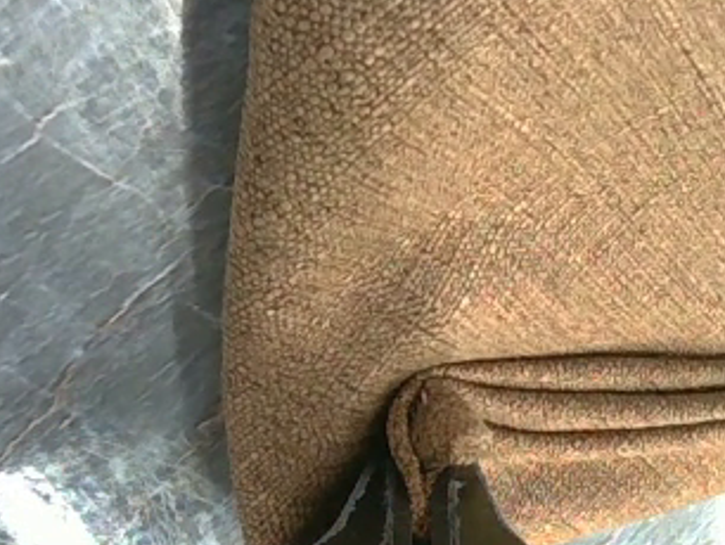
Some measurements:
<question>What distance separates the napkin at pixel (565, 131) from the camera, in cm? Round it.</question>
<answer>13 cm</answer>
<question>The surface at (652, 484): less than 10 cm from camera?</question>
<answer>No</answer>
<question>What's the distance to the surface at (458, 266) from the camera position, in cm? Round it.</question>
<answer>13 cm</answer>
<question>Kindly provide the distance between the surface at (593, 332) and the napkin at pixel (565, 131). Report lengths in cm. Round it.</question>
<answer>4 cm</answer>
<question>Where along the depth axis is the surface at (579, 453), counting from the camera, in cm? Round it.</question>
<answer>16 cm</answer>
<question>Tell which is farther away: the surface at (385, 119) or the surface at (593, 332).</question>
<answer>The surface at (593, 332)</answer>
<question>Who is nearer to the camera, the surface at (110, 292) or the surface at (347, 368)?</question>
<answer>The surface at (110, 292)</answer>
<question>Determine the distance from the surface at (110, 292) to the surface at (347, 368). Report lengths in cm. Round it.</question>
<answer>4 cm</answer>
